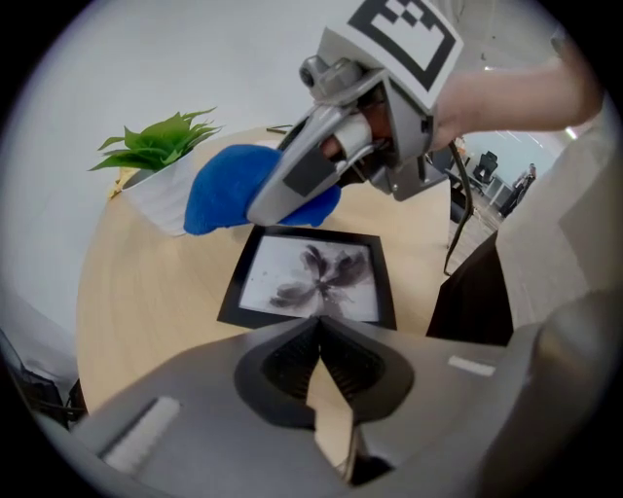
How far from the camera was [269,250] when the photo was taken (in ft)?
0.51

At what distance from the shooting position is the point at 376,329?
0.06m

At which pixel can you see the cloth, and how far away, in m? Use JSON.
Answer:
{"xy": [229, 190], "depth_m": 0.108}

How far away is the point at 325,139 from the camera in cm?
9.1

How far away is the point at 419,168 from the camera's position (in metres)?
0.12

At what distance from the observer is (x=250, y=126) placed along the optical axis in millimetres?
672

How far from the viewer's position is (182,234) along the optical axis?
6.80 inches

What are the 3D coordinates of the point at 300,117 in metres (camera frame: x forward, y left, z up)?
(0.831, 0.095, 0.933)

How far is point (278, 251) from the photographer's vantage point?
0.15 metres

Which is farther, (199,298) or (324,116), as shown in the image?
(199,298)

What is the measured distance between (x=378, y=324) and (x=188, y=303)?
185mm

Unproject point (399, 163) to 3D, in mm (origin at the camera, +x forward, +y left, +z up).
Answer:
(93, -65, 64)

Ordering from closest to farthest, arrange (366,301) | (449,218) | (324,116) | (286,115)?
(324,116)
(366,301)
(449,218)
(286,115)

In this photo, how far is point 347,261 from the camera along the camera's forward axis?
0.15 metres

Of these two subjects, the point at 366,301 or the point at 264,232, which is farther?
the point at 264,232

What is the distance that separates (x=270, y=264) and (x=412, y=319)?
154 millimetres

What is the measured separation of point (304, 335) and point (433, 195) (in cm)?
41.0

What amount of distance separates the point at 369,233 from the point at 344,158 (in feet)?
0.37
